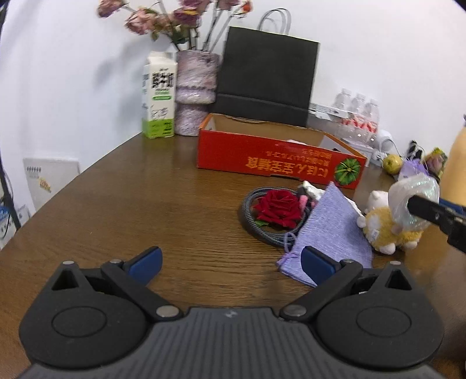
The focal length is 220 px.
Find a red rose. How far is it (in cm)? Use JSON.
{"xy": [279, 207], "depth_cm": 24.1}
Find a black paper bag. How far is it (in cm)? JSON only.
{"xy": [266, 75], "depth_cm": 50.9}
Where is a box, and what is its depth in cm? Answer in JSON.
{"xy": [233, 145], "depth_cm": 35.8}
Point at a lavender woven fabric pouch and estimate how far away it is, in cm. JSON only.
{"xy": [331, 229], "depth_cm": 22.1}
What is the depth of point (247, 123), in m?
0.557
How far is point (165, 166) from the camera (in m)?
0.377
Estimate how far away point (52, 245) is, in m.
0.167
